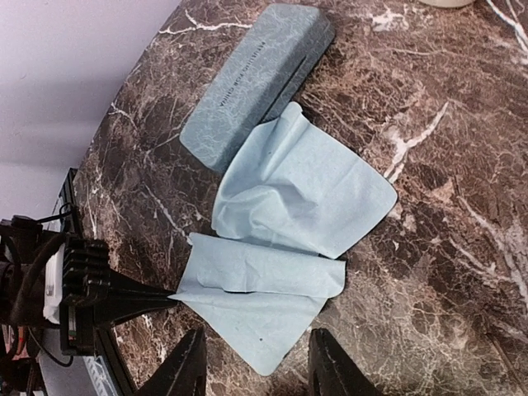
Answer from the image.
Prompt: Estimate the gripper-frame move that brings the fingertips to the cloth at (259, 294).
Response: Right 0.002 metres; down 0.063 metres; forward 0.088 metres

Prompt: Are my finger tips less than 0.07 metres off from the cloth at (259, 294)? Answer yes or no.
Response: No

